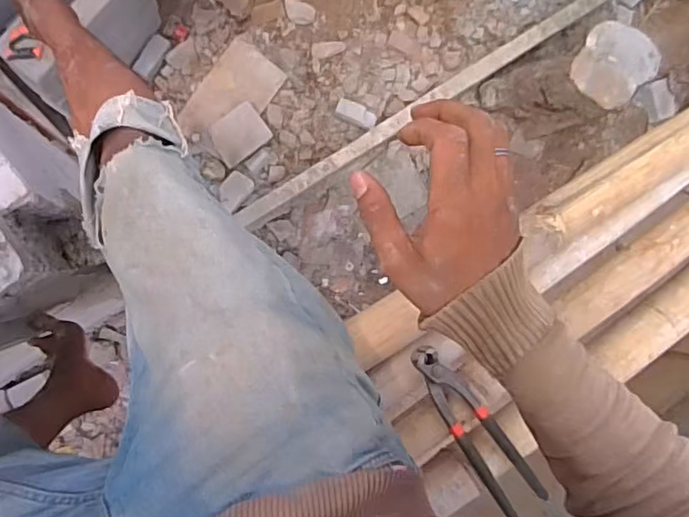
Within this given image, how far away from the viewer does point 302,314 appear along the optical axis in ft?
1.680

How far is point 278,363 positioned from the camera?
1.535 feet

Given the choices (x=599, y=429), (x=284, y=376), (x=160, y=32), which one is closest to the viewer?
(x=599, y=429)

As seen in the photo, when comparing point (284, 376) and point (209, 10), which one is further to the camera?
point (209, 10)

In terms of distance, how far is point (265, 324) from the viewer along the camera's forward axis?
474 millimetres

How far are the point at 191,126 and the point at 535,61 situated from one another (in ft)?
4.985

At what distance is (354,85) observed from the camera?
2.624 metres

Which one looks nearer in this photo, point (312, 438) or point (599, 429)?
point (599, 429)

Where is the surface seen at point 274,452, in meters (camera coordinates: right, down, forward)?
(-0.058, 0.159, 0.466)

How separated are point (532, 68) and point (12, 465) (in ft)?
8.438

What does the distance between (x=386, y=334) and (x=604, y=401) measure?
264 millimetres

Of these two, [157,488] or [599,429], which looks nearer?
[599,429]

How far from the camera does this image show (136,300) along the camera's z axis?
0.525m

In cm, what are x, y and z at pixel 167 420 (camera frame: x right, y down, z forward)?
(-15.0, 13.7, 47.7)

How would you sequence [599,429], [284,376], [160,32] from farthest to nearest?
1. [160,32]
2. [284,376]
3. [599,429]

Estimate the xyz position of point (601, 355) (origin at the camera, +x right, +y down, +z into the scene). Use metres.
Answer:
(0.292, 0.111, 0.682)

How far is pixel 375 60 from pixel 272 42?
46.5cm

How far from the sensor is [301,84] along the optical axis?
8.408ft

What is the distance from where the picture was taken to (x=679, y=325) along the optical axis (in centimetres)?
67.8

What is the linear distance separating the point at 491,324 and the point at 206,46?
7.973ft

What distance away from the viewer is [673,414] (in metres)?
2.422

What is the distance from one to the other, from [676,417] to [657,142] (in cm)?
212.1

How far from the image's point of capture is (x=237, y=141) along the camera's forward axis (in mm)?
2477
